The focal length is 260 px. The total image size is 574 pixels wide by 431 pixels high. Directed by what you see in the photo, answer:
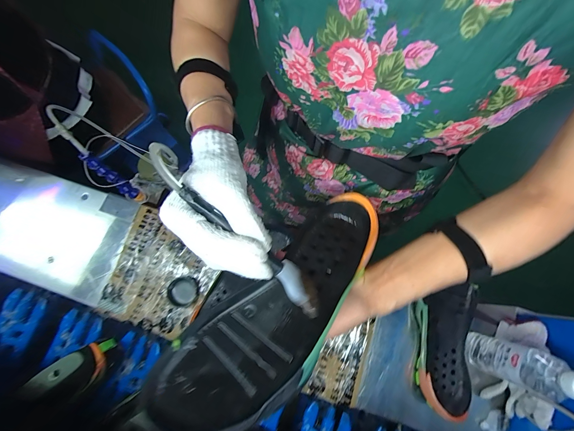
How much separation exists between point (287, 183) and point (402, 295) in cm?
24.1

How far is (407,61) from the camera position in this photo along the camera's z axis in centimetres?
16.4

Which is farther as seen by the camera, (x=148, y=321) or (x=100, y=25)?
(x=100, y=25)

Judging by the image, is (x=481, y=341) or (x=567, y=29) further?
(x=481, y=341)

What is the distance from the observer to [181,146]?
49.35 inches

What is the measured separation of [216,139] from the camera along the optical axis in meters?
0.265

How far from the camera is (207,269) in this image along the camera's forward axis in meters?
0.573

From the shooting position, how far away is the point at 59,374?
0.439m

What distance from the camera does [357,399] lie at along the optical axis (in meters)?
0.509

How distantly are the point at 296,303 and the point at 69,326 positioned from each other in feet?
2.019

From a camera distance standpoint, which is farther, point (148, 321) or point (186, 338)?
point (148, 321)

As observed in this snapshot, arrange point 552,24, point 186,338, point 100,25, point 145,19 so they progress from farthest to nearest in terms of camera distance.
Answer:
1. point 145,19
2. point 100,25
3. point 186,338
4. point 552,24

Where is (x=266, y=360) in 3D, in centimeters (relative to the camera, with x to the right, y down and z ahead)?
(-1.9, 13.7, 24.8)

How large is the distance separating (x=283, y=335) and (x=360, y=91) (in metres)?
0.229

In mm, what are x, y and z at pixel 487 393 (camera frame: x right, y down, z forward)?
(387, 342, 506)

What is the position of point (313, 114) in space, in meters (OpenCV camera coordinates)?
(0.027, -0.102, 0.265)

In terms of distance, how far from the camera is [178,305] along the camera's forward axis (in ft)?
1.780

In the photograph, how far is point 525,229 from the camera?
0.884 feet

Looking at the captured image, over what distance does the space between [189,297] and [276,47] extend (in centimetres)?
49.9

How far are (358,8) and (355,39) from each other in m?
0.016

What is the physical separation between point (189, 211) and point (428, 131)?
0.204 m

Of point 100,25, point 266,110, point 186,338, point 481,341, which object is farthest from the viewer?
point 100,25

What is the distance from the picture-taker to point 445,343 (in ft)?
1.724
